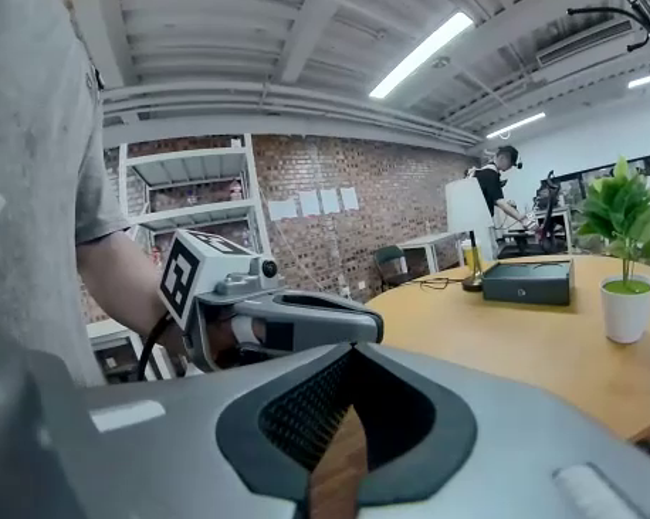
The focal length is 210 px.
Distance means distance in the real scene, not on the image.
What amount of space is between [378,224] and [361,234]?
33.3 cm

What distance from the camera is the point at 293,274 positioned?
2.420 meters

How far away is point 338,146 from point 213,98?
1.646m

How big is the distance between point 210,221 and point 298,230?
93.9 centimetres

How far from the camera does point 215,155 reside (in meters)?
1.550

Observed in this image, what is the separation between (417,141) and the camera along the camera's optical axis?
11.081ft

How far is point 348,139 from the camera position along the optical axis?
276.8 cm

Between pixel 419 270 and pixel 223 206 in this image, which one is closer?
pixel 223 206

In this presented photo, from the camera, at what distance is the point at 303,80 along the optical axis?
7.052ft

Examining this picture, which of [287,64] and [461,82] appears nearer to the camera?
[287,64]

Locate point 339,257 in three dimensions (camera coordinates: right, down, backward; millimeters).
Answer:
(182, -26, -2666)

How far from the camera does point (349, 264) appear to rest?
8.923 feet

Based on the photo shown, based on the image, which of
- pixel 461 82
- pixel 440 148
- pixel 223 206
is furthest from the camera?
pixel 440 148

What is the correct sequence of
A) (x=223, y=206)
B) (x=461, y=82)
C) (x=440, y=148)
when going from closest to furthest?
(x=223, y=206), (x=461, y=82), (x=440, y=148)

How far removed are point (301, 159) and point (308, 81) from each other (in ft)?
3.391

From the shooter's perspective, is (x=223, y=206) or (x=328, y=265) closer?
(x=223, y=206)

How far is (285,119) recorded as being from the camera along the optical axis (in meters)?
2.383

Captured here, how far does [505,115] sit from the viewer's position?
3235mm

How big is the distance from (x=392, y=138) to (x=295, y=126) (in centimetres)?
166.6

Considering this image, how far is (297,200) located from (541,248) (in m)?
2.595

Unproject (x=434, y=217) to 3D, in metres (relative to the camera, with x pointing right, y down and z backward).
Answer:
(1.942, -0.730, -3.445)

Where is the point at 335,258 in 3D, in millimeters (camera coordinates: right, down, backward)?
(128, -8, -2640)

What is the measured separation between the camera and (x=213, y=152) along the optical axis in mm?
1519
